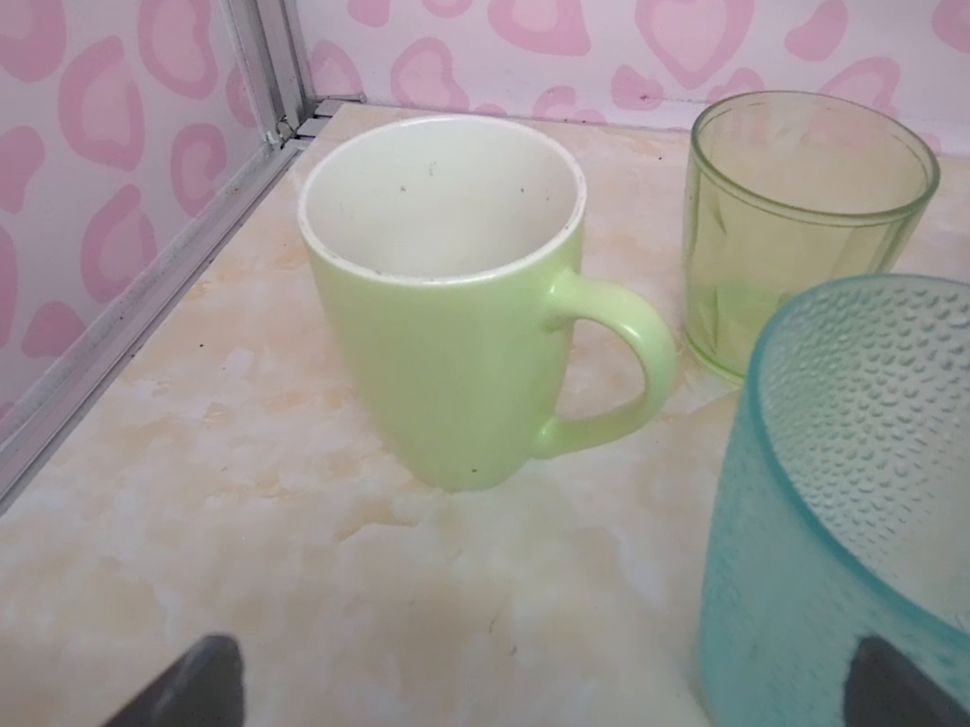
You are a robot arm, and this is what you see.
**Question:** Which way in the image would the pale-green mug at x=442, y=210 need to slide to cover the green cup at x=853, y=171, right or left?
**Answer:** Right

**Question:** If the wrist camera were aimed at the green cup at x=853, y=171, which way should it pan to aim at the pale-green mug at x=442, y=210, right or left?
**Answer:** Left

